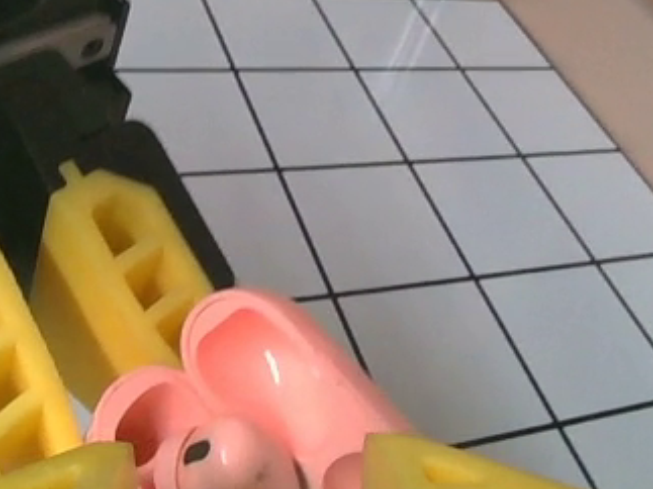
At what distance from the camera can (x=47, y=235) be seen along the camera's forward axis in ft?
0.464

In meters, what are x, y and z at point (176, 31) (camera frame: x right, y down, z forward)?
(-0.112, -0.160, 0.580)

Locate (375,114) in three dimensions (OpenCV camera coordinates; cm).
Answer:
(3.5, -9.7, 59.2)

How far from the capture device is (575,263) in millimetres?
555

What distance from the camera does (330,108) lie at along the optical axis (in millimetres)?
579

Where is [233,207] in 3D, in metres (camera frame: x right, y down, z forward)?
(-0.057, -0.023, 0.488)

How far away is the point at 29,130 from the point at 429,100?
510 millimetres

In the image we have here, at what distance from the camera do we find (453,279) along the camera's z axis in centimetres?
51.0

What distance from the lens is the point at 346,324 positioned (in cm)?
46.0

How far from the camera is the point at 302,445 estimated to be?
122mm

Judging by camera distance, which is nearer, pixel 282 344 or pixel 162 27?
pixel 282 344

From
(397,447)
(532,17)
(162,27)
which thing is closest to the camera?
(397,447)

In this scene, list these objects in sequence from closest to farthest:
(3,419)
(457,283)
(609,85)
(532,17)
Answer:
1. (3,419)
2. (457,283)
3. (609,85)
4. (532,17)

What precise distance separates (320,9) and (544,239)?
10.41 inches

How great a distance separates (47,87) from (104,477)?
0.094 metres

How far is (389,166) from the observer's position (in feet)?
1.832

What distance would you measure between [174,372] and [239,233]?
35.0 centimetres

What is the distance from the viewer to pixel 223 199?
0.489m

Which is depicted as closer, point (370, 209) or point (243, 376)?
point (243, 376)

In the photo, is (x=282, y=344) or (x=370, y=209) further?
(x=370, y=209)

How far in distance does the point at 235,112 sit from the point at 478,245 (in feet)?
0.604

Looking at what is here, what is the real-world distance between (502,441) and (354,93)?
27.5cm

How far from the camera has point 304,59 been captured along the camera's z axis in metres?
0.607
